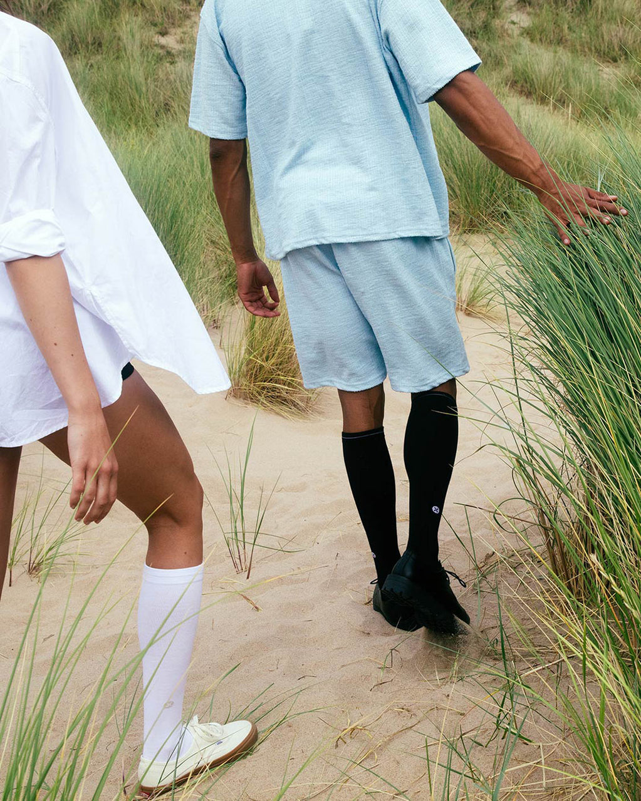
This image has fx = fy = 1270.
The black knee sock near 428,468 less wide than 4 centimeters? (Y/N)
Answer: N.
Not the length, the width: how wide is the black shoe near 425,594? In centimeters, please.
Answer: My estimate is 9.7 centimeters.
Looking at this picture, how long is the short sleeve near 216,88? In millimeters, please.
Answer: Approximately 271 millimeters.
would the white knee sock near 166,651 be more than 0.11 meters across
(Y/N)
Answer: N.
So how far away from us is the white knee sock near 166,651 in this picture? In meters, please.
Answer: 2.198 meters or so.
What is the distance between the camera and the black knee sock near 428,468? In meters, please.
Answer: Somewhere near 2.584 meters.
